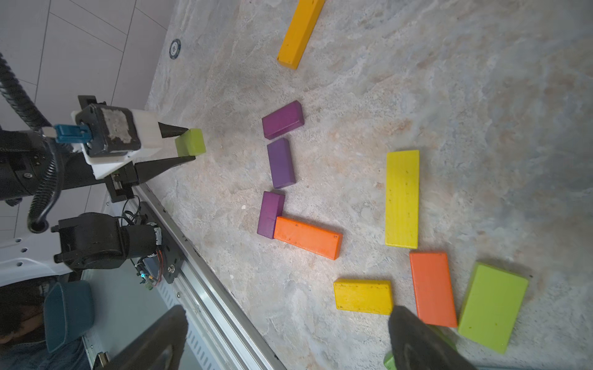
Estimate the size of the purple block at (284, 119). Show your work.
Physical size ~ 6.4 cm
Edges: (263, 129), (302, 111)
Apparent size = sqrt((302 - 263)**2 + (129 - 111)**2) = 43 px
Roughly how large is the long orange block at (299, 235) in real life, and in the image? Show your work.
Physical size ~ 9.1 cm
Edges: (274, 228), (340, 247)
Apparent size = sqrt((340 - 274)**2 + (247 - 228)**2) = 69 px
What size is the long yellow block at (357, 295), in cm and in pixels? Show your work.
Physical size ~ 6.0 cm
Edges: (335, 295), (392, 297)
Apparent size = sqrt((392 - 335)**2 + (297 - 295)**2) = 57 px
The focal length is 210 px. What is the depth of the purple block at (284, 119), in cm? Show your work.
Depth = focal length * physical size / apparent size = 210 * 6.4 / 43 = 31.3 cm
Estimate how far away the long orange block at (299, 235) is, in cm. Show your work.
Depth = focal length * physical size / apparent size = 210 * 9.1 / 69 = 27.7 cm
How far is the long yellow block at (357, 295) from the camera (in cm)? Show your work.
Depth = focal length * physical size / apparent size = 210 * 6.0 / 57 = 22.1 cm
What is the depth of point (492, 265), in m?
0.183
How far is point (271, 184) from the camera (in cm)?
31.7
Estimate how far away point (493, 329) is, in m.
0.171
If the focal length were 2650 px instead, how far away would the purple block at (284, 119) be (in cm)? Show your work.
Depth = focal length * physical size / apparent size = 2650 * 6.4 / 43 = 394.4 cm
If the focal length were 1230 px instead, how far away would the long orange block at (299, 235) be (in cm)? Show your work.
Depth = focal length * physical size / apparent size = 1230 * 9.1 / 69 = 162.2 cm
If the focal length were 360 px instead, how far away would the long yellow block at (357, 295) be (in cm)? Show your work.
Depth = focal length * physical size / apparent size = 360 * 6.0 / 57 = 37.9 cm
